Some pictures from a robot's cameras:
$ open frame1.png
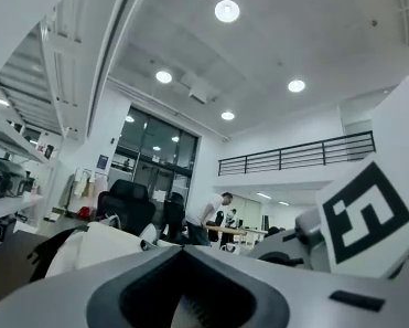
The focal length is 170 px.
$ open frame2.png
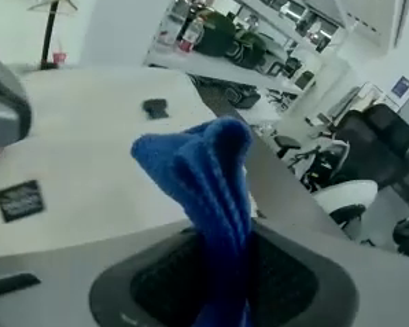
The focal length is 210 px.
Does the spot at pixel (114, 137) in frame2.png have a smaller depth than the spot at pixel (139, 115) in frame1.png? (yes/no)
Yes
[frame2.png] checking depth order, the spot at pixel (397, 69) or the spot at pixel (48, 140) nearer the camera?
The spot at pixel (48, 140)
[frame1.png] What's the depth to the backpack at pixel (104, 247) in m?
0.20m
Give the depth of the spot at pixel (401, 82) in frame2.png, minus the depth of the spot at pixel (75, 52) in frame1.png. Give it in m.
1.81m
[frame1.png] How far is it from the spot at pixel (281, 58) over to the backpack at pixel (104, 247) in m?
6.21m
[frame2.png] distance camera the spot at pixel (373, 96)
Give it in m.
3.61m
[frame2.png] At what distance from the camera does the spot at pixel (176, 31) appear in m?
0.75m
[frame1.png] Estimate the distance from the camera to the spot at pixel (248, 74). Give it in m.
5.46m
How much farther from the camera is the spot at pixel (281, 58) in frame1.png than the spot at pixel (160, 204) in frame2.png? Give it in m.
4.42m
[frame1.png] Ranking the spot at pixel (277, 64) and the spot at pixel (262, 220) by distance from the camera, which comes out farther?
The spot at pixel (262, 220)
